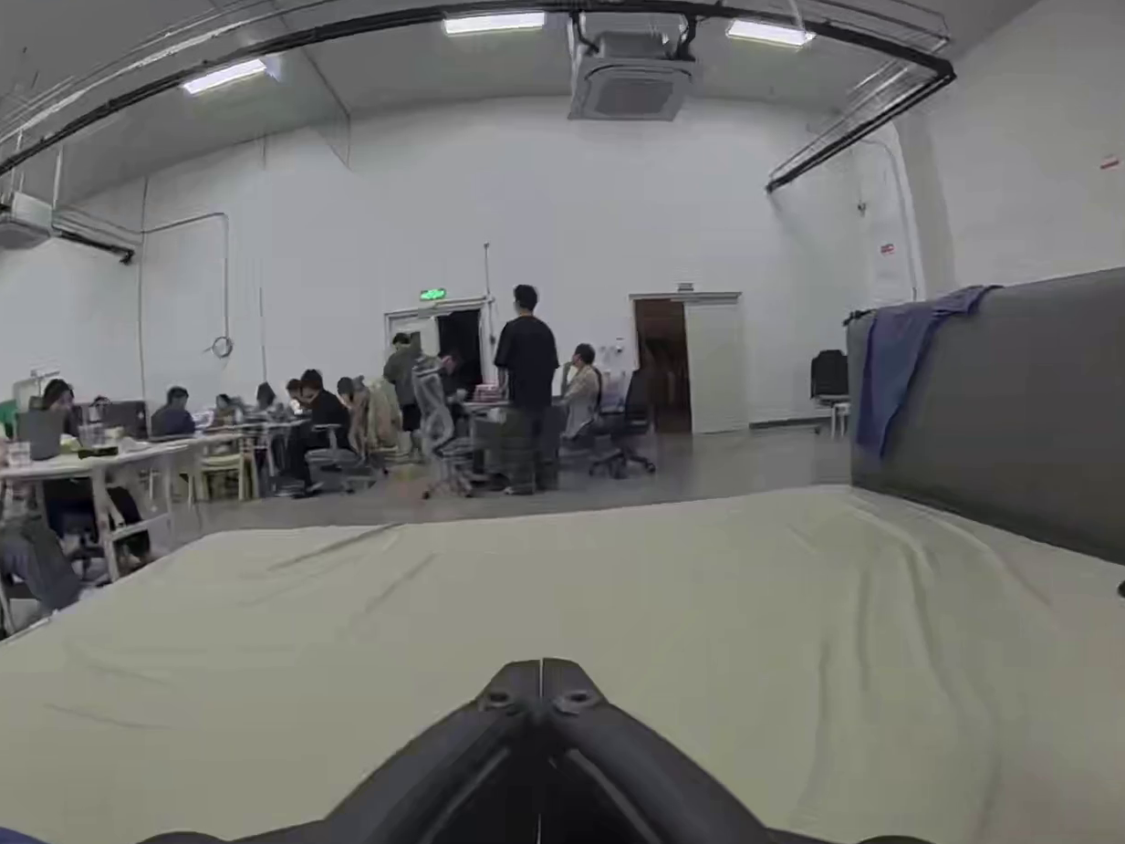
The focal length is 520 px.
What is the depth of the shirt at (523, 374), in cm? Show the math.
True size ~ 76.5 cm
Edge pixels: (516, 406), (536, 317)
Size in the image = sqrt((536 - 516)**2 + (406 - 317)**2) = 91 px
Distance from the camera = focal length * true size / size in the image = 520 * 76.5 / 91 = 437.1 cm
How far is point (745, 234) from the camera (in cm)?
717.6
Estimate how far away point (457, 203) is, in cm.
704.2
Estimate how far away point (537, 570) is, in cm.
100.2
